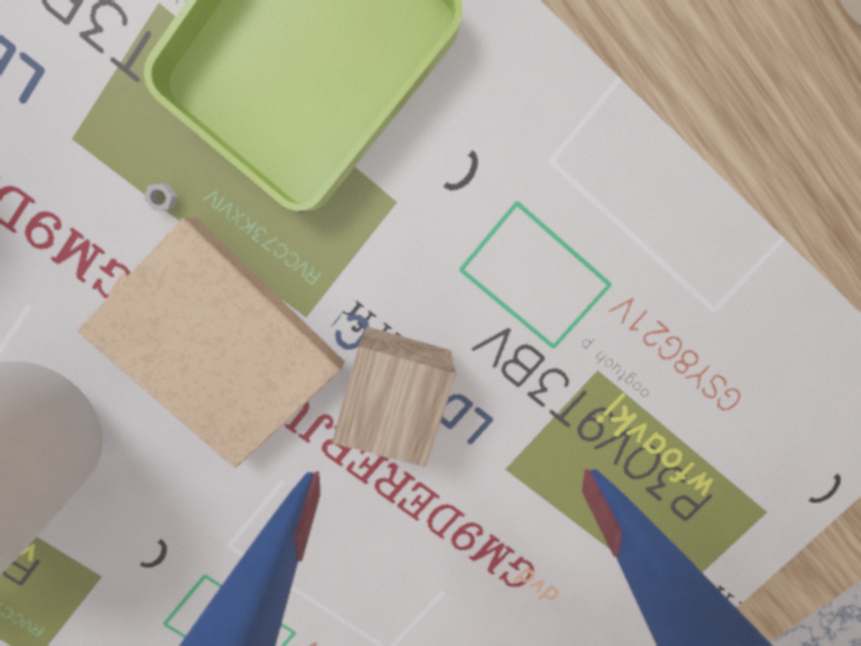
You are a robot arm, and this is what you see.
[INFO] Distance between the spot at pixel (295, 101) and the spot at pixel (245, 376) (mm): 109
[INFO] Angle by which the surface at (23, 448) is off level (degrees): 85
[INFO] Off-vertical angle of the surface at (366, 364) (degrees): 90
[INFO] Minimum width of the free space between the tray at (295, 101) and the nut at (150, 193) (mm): 26
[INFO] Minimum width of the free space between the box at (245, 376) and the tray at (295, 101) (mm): 29
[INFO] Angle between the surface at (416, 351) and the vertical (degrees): 0
